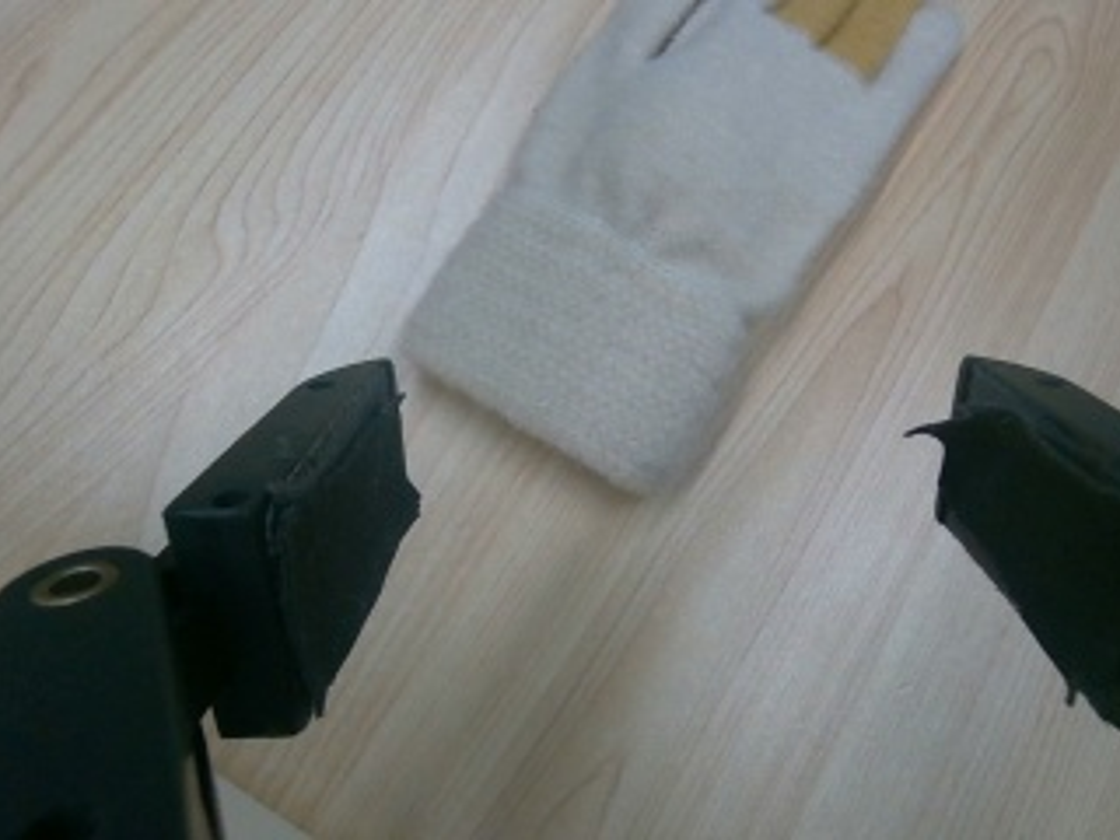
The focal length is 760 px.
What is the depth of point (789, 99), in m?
0.208
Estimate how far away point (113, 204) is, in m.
0.198
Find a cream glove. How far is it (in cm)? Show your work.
Location: (705, 225)
Edges: (543, 101), (811, 266)
Size in pixels = √((811 - 543)² + (266 - 101)²) = 315 px
Physical size ≈ 8.6 cm
Depth = focal length × physical size / size in pixels = 760 × 8.6 / 315 = 20.7 cm
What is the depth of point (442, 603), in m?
0.178
